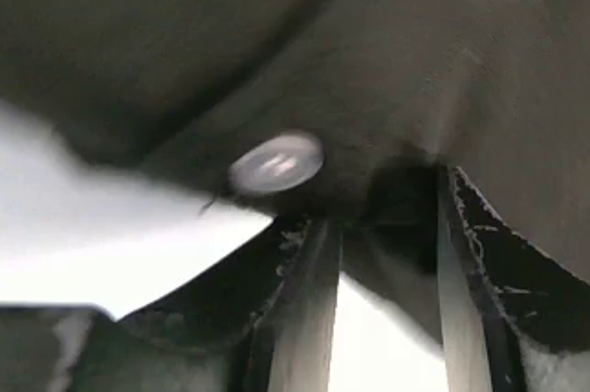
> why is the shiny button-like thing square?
it isn't, it's rounded
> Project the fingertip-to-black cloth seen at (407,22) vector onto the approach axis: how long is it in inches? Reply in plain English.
Approx. 1.3 inches.
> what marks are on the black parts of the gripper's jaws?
pale scuffs and scratches
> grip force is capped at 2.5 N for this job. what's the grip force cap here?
2.5 N
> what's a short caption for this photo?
gripper jaws up close to dark fabric
